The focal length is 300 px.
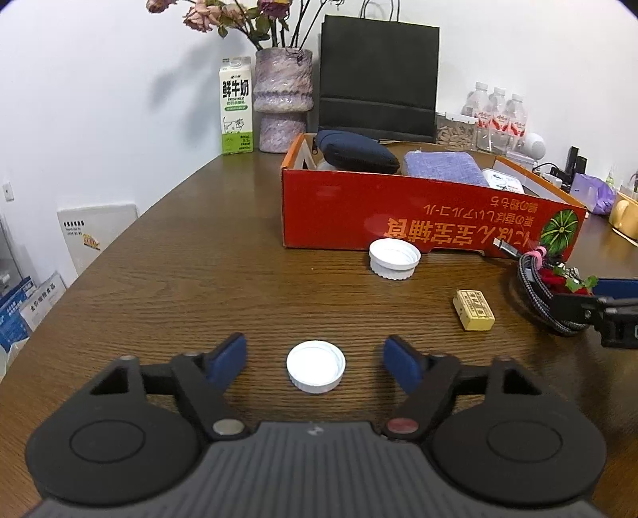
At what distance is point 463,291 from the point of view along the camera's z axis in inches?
7.92

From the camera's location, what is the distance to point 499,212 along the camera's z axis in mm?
236

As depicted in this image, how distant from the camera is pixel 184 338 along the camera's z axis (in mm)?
175

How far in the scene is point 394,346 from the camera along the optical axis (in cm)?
13.3

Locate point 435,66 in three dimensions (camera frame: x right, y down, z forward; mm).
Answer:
(259, -438, 505)

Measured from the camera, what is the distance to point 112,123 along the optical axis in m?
0.681

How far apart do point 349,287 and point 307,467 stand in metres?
0.181

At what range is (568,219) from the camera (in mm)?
234

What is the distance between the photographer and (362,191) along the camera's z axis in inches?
9.17

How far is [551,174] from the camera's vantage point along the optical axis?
0.687 metres

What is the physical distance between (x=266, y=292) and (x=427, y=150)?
0.358 meters

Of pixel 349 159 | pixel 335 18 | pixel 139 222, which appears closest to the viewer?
pixel 349 159

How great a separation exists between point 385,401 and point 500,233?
205mm

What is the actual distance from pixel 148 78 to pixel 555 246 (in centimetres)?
97.5

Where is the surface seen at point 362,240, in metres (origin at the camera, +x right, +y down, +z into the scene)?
(0.040, -0.023, 0.260)

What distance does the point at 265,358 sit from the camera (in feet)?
0.546

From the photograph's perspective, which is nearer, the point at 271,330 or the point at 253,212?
the point at 271,330

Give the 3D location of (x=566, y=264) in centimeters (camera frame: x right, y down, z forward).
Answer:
(29.9, -0.3, 26.5)

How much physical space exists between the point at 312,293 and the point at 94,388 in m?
0.165

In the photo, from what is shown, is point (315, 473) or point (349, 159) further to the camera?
point (349, 159)

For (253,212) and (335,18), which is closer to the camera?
(253,212)

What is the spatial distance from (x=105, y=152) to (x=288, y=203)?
0.880 meters

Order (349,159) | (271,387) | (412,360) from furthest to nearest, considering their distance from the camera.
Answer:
(349,159), (271,387), (412,360)
